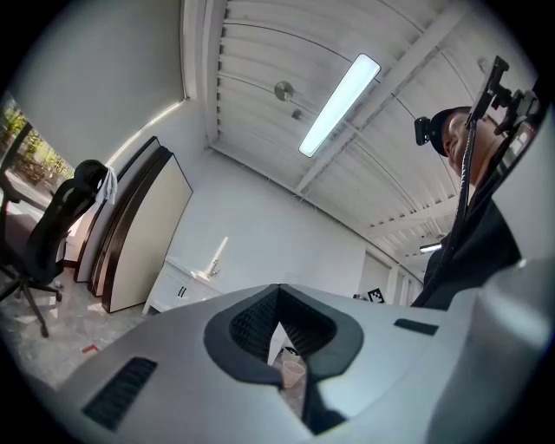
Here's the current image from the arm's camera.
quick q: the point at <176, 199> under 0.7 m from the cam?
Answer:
No.
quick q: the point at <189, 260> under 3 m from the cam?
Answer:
Yes.
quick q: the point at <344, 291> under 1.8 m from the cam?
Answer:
No.
